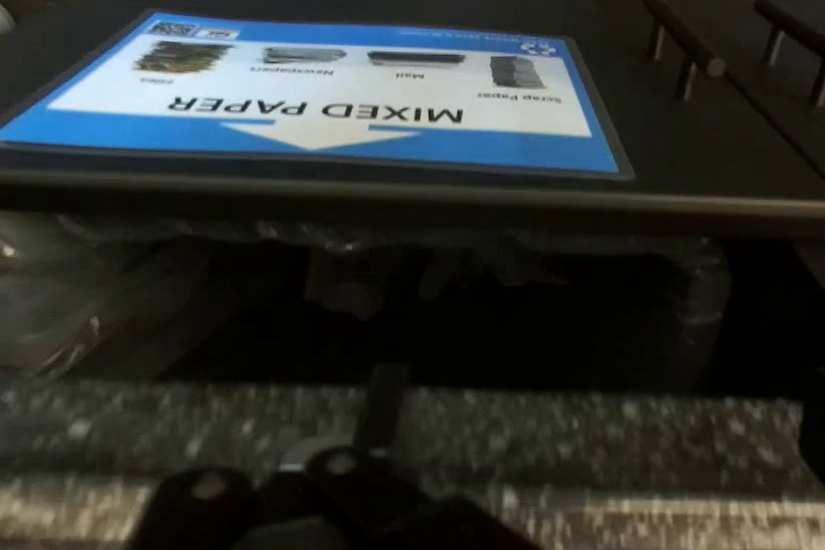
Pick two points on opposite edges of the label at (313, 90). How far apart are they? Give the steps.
True size ≈ 28.6 cm
Opposite edges: (68, 78), (597, 105)
Size in pixels = sqrt((597 - 68)^2 + (105 - 78)^2) = 530 px
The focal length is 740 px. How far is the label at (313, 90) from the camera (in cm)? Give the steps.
Depth = focal length * true size / size in pixels = 740 * 28.6 / 530 = 39.9 cm
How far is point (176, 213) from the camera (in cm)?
32.2
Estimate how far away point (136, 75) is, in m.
0.404
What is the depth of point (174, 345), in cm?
46.9
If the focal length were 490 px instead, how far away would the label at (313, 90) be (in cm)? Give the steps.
Depth = focal length * true size / size in pixels = 490 * 28.6 / 530 = 26.4 cm
